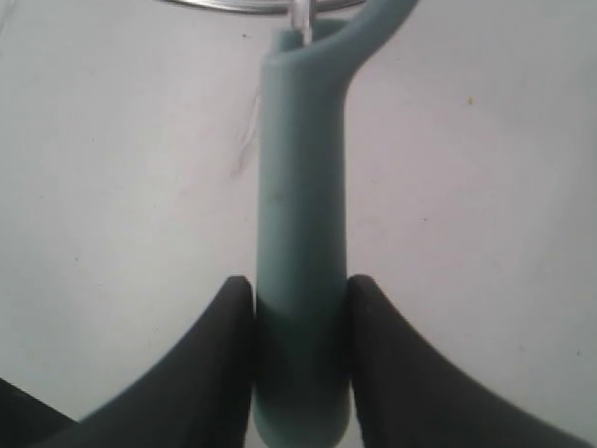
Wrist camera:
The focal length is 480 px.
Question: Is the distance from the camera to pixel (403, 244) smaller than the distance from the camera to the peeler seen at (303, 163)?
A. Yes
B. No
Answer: B.

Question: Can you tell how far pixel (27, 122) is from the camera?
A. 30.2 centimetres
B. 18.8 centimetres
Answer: A.

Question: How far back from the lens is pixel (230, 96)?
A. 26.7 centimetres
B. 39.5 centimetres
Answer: A.

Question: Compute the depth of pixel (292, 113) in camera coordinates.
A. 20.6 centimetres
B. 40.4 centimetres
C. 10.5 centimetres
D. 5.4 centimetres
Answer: C.

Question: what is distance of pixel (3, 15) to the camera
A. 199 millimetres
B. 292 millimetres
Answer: B.

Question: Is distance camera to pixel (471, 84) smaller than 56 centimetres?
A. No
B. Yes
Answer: B.

